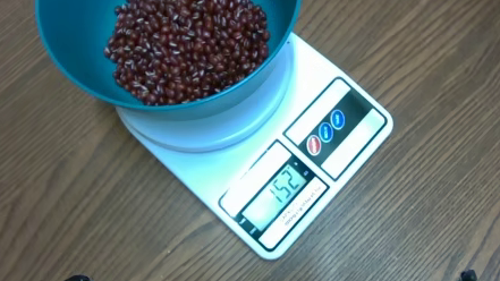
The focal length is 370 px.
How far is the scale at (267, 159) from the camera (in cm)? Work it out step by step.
True span ~ 15.0 cm
Opposite edges: (192, 190), (321, 55)
Apparent span = sqrt((321 - 192)**2 + (190 - 55)**2) = 187 px
Distance from the camera = focal length * true span / apparent span = 370 * 15.0 / 187 = 29.7 cm
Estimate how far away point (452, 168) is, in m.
0.299
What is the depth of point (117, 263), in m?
0.286
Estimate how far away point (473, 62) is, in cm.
32.1
